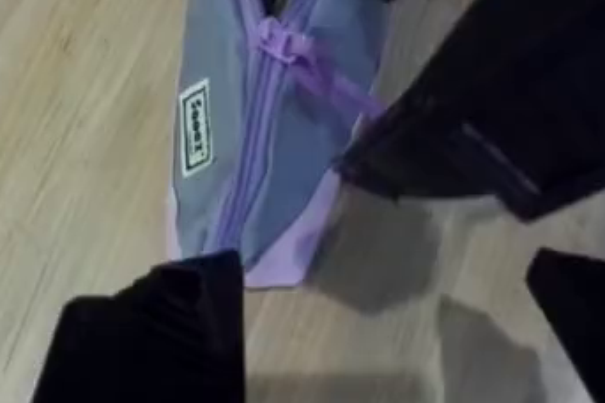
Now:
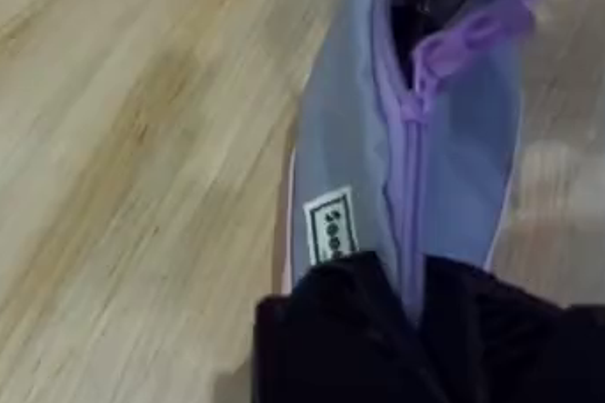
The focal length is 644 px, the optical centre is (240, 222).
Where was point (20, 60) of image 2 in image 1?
out of view
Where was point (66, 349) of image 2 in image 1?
[12, 221]
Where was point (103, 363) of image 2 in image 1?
[41, 230]
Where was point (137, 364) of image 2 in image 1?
[67, 230]
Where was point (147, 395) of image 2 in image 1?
[76, 252]
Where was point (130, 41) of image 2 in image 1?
out of view
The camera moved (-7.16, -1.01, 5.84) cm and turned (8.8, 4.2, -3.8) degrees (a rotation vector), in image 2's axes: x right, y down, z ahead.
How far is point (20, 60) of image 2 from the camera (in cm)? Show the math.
In image 1: out of view, so can't triangulate
Depth ≈ 31.7 cm
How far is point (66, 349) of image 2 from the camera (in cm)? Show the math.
In image 1: (12, 221)
Lens distortion: small
Without the rotation = (12, 221) rotated by (-8.8, -4.2, 3.8) degrees = (-48, 305)
Shift in x = -48 - 66 = -114 px
Pixels from centre = -48 - 240 = -288 px
Depth = (focal length · move right - pixels from centre · move ahead) / shift = (644 · (-7.16) - (-288) · 5.84) / (-114) = (-4611.04 - (-1681.92)) / (-114) = -2929.12 / (-114) = 25.7 cm
